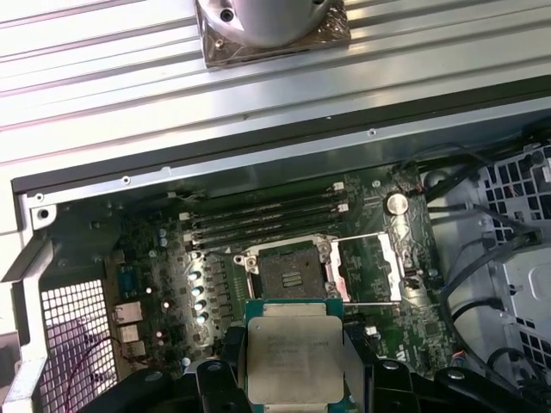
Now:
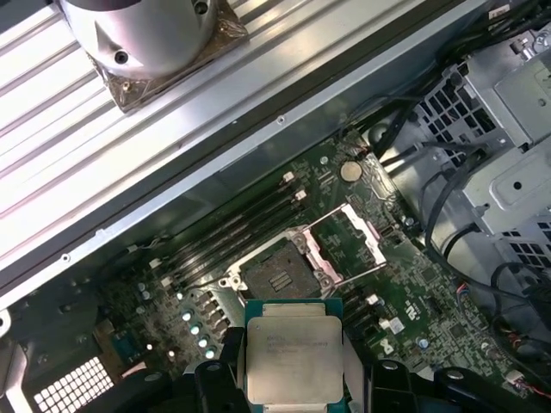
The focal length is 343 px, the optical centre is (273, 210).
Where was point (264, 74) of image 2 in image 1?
[350, 82]
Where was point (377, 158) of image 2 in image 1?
[426, 202]
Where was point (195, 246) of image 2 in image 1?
[226, 216]
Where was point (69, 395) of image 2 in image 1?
[68, 304]
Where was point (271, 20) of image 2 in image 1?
[377, 34]
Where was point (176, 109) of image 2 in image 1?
[254, 83]
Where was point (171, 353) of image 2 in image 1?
[166, 304]
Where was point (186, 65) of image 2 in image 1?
[281, 46]
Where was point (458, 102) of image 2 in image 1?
[528, 180]
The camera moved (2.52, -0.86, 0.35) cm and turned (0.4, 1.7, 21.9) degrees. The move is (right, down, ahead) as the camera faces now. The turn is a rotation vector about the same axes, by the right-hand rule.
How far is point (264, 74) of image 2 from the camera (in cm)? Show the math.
In image 1: (350, 82)
Lens distortion: small
Corrected for the turn = (350, 82) rotated by (-0.4, -1.7, -21.9) degrees = (287, 68)
Disparity in x = 287 - 264 = 23 px
Pixels from centre = 287 - 273 = 14 px
Depth = (focal length * move right - pixels from centre * move ahead) / disparity = (343 * 2.52 - 14 * 0.35) / 23 = (864.36 - 4.9) / 23 = 859.46 / 23 = 37.4 cm
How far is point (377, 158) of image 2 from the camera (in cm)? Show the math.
In image 1: (426, 202)
Lens distortion: small
Corrected for the turn = (426, 202) rotated by (-0.4, -1.7, -21.9) degrees = (401, 151)
Disparity in x = 401 - 377 = 24 px
Pixels from centre = 401 - 273 = 128 px
Depth = (focal length * move right - pixels from centre * move ahead) / disparity = (343 * 2.52 - 128 * 0.35) / 24 = (864.36 - 44.8) / 24 = 819.56 / 24 = 34.1 cm
